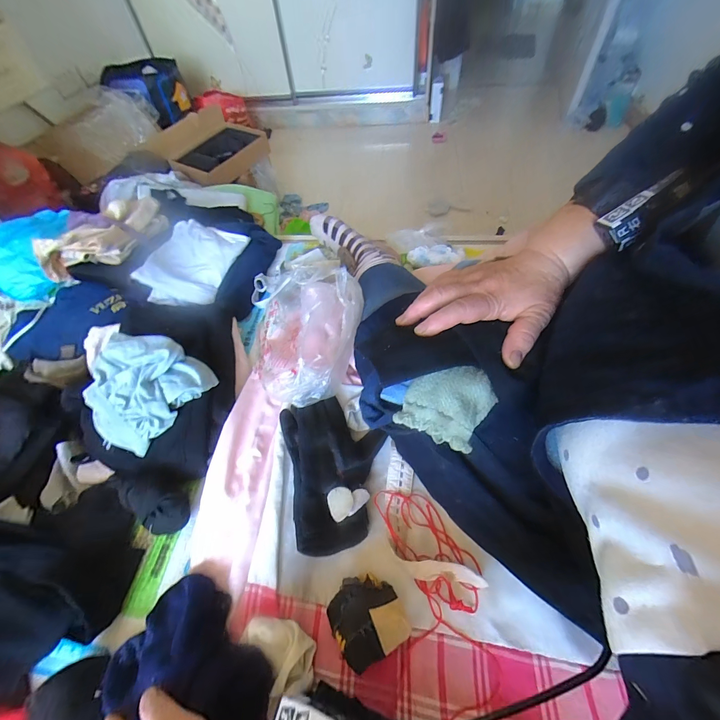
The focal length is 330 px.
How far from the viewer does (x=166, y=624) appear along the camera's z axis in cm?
36.7

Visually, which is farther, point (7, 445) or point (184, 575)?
point (7, 445)

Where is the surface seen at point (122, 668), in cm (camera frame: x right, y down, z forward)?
(-26.0, 33.8, 35.7)

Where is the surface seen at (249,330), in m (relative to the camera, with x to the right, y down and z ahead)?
(-0.231, -0.062, 0.679)

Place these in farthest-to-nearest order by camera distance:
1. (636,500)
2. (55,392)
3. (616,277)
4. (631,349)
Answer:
(55,392) → (616,277) → (631,349) → (636,500)

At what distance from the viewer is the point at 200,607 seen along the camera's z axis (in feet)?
1.227

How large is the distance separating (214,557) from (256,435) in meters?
0.159

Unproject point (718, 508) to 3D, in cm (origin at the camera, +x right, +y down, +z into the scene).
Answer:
(14.4, 6.0, 13.1)

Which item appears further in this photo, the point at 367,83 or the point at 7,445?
the point at 367,83

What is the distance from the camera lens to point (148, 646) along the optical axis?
1.181 ft

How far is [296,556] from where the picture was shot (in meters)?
0.413

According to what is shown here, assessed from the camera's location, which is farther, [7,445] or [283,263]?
[283,263]

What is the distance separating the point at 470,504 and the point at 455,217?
1397 mm

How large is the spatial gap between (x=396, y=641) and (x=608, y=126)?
2577mm

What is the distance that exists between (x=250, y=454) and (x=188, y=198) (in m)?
0.938

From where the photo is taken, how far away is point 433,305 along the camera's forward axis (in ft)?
1.098

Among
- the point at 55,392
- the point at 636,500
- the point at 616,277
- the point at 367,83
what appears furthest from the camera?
the point at 367,83

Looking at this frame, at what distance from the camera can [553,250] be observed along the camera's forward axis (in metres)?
0.324

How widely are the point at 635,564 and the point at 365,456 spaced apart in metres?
0.354

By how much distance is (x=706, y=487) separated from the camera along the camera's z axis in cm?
13.9

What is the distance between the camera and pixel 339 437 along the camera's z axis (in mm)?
482

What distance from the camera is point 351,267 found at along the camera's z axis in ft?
2.272

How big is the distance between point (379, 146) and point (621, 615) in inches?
93.74
